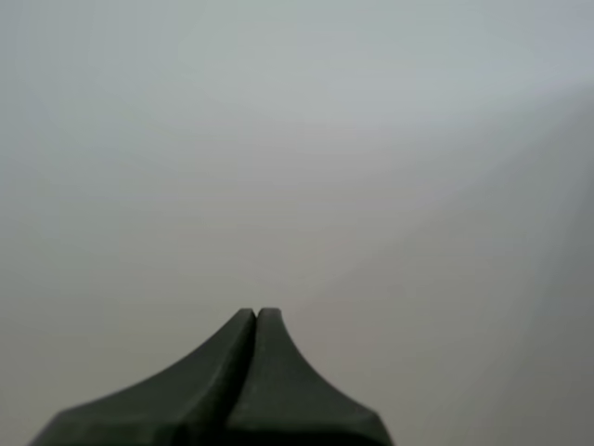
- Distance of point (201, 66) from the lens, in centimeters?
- Approx. 46.3 cm
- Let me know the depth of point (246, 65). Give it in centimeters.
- Approx. 45.9 cm
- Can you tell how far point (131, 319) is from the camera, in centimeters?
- Approx. 46.7 cm
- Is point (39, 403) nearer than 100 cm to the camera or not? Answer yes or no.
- Yes
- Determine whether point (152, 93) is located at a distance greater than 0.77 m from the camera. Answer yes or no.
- No
